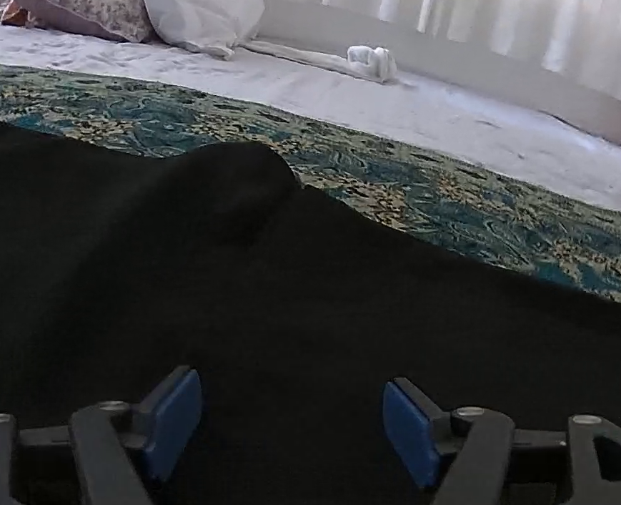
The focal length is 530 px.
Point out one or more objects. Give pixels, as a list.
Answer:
- white sheet (372, 86)

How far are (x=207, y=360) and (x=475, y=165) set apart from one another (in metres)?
0.52

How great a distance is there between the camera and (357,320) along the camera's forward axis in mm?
226

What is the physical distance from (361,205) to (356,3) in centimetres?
141.0

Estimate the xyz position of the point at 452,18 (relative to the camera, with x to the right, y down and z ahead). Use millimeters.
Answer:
(457, -742, 1548)

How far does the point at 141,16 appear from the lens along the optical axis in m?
1.04

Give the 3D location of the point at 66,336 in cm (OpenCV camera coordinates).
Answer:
(-8.3, 2.9, 16.6)

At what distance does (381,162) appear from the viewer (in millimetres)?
513

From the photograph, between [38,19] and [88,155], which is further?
[38,19]

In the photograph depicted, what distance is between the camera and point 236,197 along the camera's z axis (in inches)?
11.16

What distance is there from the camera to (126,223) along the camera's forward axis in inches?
9.37

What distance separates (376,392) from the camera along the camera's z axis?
18.7cm

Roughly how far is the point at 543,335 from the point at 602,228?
350 millimetres

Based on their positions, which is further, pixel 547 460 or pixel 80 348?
pixel 80 348

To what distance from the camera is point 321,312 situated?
22.6 cm

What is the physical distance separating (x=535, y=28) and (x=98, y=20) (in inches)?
52.12

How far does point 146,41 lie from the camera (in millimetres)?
1044

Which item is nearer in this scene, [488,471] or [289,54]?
[488,471]
